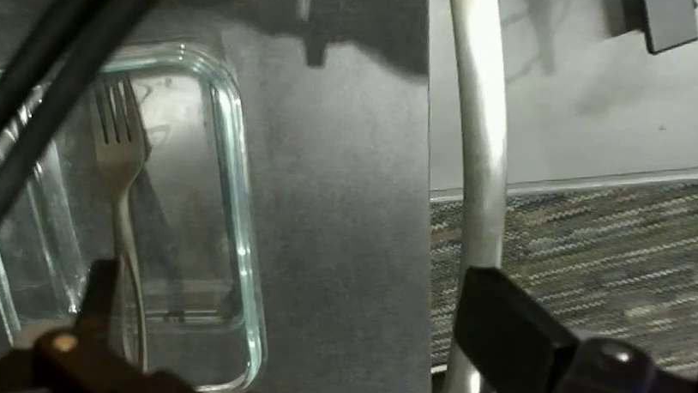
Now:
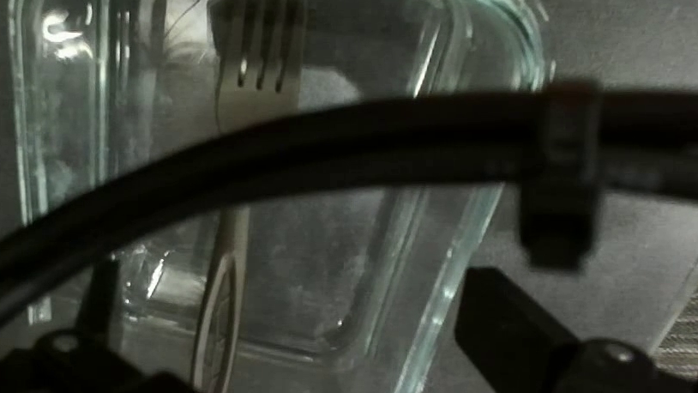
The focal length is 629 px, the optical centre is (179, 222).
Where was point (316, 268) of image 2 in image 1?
[198, 253]
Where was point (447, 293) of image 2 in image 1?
[242, 237]
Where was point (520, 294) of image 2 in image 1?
on the gripper
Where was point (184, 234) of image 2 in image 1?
[106, 252]
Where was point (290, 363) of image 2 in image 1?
[203, 328]
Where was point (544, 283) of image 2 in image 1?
[344, 226]
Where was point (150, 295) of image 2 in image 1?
hidden
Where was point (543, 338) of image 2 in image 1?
on the gripper
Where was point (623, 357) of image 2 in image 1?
on the gripper
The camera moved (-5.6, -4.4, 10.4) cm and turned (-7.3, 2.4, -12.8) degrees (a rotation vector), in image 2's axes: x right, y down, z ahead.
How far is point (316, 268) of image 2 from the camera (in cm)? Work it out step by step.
Same point in image 1: (198, 253)
Lens distortion: small
Without the rotation = (198, 253) rotated by (7.3, -2.4, 12.8) degrees = (173, 174)
Shift in x = 173 - 316 = -143 px
Pixels from centre = 173 - 179 = -6 px
Depth = (focal length * move right - pixels from centre * move ahead) / shift = (629 * (-5.6) - (-6) * 10.4) / (-143) = (-3522.4 - (-62.4)) / (-143) = -3460 / (-143) = 24.2 cm
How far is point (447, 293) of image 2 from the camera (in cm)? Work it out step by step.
Same point in image 1: (242, 237)
Lens distortion: small
Without the rotation = (242, 237) rotated by (7.3, -2.4, 12.8) degrees = (220, 168)
Shift in x = 220 - 447 = -227 px
Pixels from centre = 220 - 179 = 41 px
Depth = (focal length * move right - pixels from centre * move ahead) / shift = (629 * (-5.6) - 41 * 10.4) / (-227) = (-3522.4 - 426.4) / (-227) = -3948.8 / (-227) = 17.4 cm
